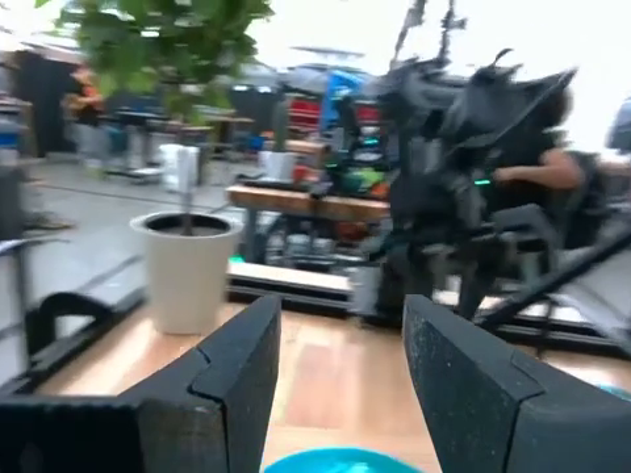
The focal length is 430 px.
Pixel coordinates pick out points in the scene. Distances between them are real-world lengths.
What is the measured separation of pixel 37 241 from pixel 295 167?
8.150ft

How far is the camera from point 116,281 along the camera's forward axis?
2630 millimetres

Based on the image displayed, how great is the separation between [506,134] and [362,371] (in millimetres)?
312

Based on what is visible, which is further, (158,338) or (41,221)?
(41,221)

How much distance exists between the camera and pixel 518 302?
612 mm

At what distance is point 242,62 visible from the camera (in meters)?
0.470

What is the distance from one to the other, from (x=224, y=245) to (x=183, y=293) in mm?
80

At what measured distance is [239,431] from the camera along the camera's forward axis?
6.4 centimetres

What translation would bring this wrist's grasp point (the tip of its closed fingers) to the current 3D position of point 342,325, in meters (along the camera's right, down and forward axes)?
(0.031, 0.113, 0.528)

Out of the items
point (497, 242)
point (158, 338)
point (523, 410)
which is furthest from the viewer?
point (158, 338)

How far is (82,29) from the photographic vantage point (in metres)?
0.416

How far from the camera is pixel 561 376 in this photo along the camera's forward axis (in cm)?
6.5

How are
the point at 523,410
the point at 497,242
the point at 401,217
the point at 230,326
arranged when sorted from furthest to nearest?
the point at 401,217, the point at 497,242, the point at 230,326, the point at 523,410

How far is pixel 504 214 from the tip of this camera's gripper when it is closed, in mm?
312

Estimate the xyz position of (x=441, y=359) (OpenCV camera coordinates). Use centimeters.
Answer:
(2.4, 2.4, 8.3)

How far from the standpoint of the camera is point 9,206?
311.5 cm

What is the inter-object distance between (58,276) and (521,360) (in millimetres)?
3048

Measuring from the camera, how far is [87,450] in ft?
0.113

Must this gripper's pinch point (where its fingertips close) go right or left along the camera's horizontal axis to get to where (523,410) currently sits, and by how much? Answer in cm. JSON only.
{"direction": "right", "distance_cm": 2.0}

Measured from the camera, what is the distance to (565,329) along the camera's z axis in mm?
655

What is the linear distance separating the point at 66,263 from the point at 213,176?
2.565 metres

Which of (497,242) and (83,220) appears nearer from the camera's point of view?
(497,242)

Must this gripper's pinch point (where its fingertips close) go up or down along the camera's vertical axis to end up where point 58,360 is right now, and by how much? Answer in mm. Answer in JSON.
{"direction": "down", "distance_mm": 112}

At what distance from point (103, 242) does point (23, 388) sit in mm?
3269

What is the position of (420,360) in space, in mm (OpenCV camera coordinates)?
(23, 27, 94)

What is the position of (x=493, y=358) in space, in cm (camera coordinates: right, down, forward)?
(3.0, 2.0, 7.1)

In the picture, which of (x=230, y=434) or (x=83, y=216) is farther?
(x=83, y=216)
